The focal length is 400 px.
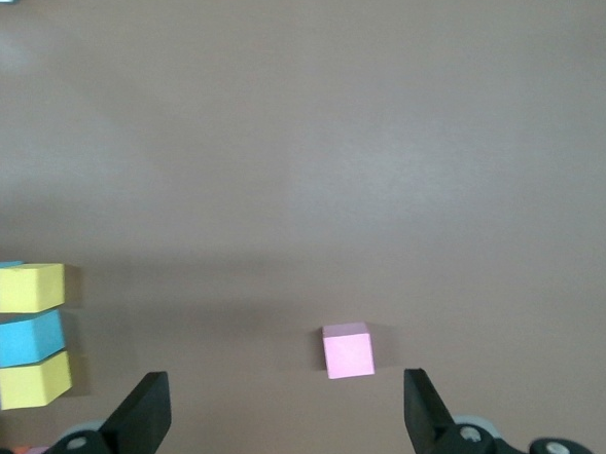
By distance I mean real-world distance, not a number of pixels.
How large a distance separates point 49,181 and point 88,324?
0.754 ft

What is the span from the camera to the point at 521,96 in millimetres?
577

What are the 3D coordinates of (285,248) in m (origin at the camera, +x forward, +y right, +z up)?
(0.605, -0.026, -0.032)

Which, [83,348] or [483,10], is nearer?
[483,10]

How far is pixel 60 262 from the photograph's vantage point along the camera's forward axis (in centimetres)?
62.5

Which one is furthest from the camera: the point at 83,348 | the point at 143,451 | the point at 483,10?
the point at 83,348

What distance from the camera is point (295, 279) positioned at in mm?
606

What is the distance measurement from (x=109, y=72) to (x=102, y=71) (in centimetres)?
1.1

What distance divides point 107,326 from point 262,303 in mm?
247

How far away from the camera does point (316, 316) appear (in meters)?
0.607

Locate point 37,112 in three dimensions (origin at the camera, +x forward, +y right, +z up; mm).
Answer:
(619, -408, 176)

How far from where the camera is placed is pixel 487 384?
0.597m

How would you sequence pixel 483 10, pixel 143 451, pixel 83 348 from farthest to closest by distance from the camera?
pixel 83 348 > pixel 483 10 > pixel 143 451

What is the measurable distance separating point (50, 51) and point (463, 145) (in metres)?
0.641

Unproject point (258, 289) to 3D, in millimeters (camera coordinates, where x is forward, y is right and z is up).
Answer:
(610, -67, -95)

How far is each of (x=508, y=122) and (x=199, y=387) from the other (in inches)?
24.41

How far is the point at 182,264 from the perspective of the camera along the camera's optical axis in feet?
2.016

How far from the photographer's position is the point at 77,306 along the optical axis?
0.627 metres

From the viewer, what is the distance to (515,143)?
580mm

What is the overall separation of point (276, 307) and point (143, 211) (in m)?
0.251

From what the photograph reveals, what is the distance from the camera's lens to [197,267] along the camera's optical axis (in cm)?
61.3

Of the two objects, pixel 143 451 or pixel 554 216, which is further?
pixel 554 216

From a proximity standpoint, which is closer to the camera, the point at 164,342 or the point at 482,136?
the point at 482,136
